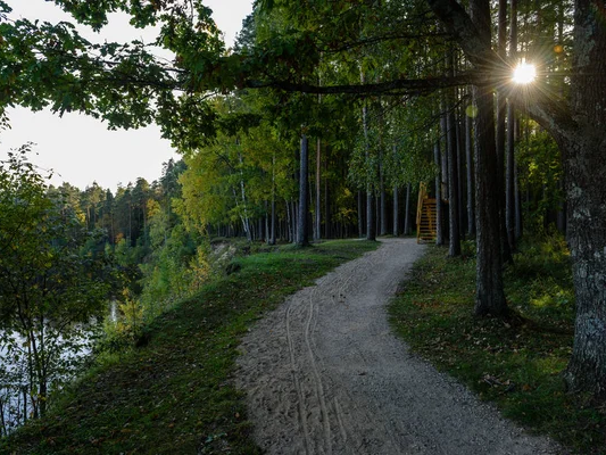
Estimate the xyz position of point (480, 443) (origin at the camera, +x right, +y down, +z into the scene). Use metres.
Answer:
(1.94, 2.35, 4.11)

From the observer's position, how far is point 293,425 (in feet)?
15.2

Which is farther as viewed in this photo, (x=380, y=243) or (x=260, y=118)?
(x=380, y=243)

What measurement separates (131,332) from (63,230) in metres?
3.25

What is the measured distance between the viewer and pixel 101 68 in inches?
170

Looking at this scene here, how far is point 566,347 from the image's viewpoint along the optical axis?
20.2 feet

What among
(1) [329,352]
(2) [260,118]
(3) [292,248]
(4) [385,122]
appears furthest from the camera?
(3) [292,248]

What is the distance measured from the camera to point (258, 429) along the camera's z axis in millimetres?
4613

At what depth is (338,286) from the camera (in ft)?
40.2

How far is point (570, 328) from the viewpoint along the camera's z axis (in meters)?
7.20

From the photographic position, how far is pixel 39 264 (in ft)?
23.1

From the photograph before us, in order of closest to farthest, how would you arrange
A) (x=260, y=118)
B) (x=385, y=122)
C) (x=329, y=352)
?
(x=260, y=118), (x=329, y=352), (x=385, y=122)

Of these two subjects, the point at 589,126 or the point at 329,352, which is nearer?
the point at 589,126

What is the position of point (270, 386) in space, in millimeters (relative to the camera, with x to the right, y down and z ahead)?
(-497, 2399, 5742)

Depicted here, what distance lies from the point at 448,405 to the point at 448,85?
4130mm

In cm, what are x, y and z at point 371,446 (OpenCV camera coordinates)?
(75, 241, 416)

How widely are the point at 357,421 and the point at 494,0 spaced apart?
16.8 metres

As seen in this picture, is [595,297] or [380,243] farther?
[380,243]

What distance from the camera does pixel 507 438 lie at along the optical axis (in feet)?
13.6

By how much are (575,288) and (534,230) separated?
60.8 ft

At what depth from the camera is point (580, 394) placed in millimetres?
4428

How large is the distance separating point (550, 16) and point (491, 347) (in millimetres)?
13968

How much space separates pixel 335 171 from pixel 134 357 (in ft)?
81.7
